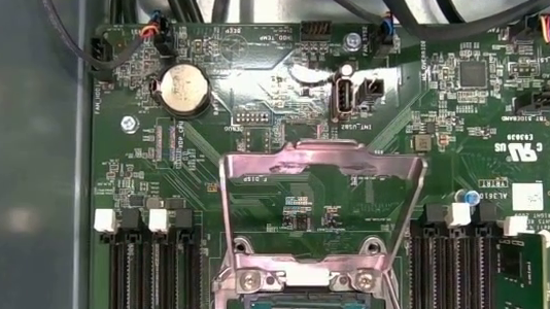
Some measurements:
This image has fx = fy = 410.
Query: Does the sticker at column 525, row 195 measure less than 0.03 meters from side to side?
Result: Yes.
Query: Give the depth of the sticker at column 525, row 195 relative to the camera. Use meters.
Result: 0.172
